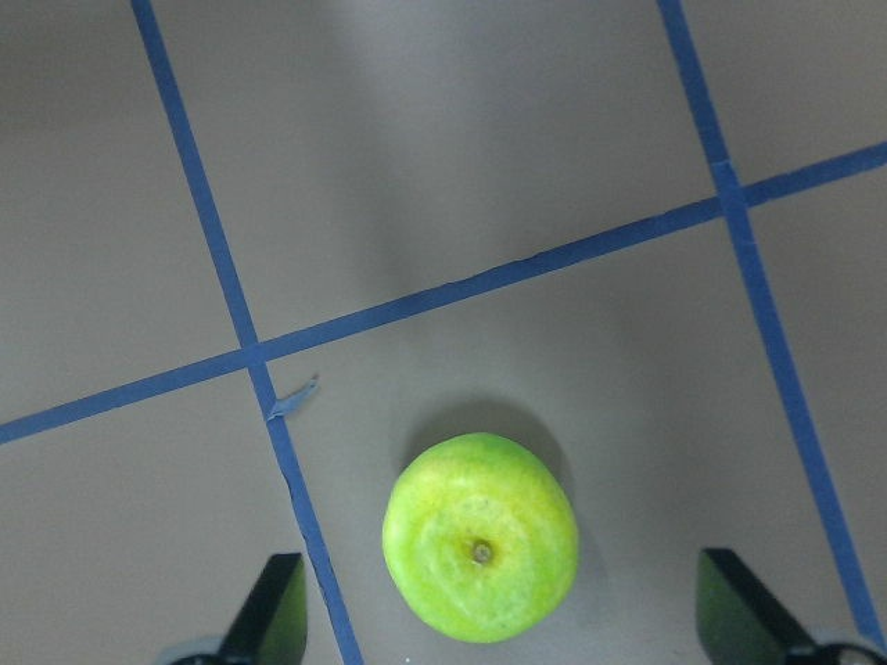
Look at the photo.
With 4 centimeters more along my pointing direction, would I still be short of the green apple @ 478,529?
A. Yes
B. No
A

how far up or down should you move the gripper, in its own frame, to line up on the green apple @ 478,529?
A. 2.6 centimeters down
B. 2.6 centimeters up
A

